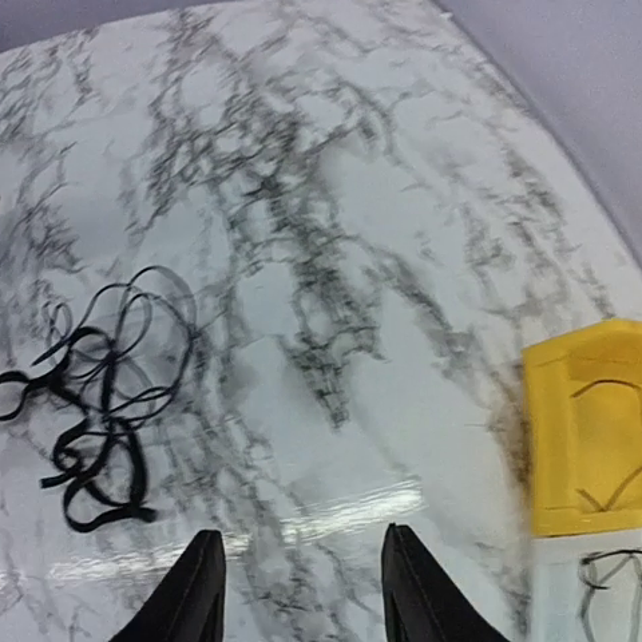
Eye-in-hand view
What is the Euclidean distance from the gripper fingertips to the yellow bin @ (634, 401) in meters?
0.322

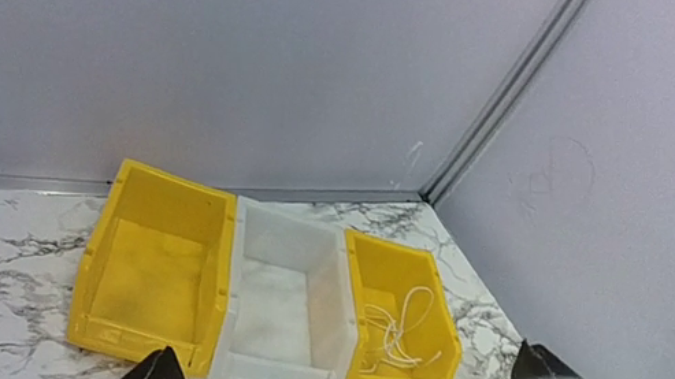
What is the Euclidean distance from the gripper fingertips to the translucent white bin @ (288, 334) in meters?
0.381

